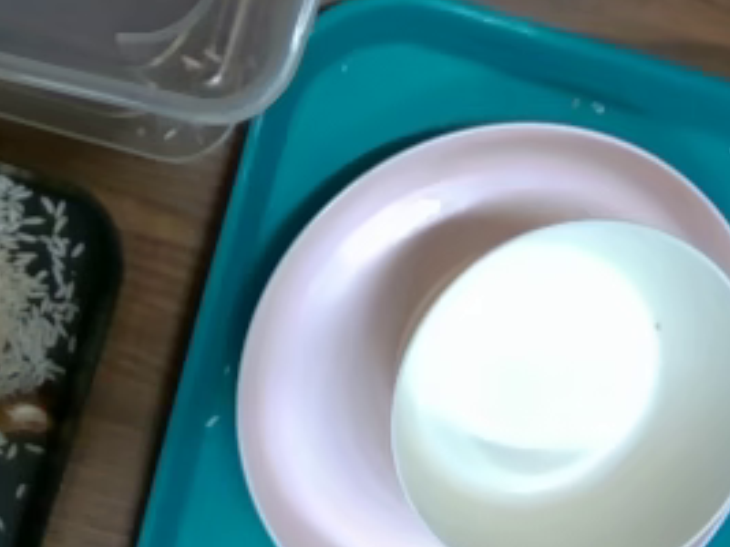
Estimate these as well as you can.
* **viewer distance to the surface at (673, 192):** 31.0 centimeters
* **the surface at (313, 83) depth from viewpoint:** 29.7 centimeters
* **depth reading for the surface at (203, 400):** 30.2 centimeters
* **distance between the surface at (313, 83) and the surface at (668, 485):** 18.3 centimeters
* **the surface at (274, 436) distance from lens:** 29.8 centimeters
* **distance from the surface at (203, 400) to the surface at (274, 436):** 2.8 centimeters
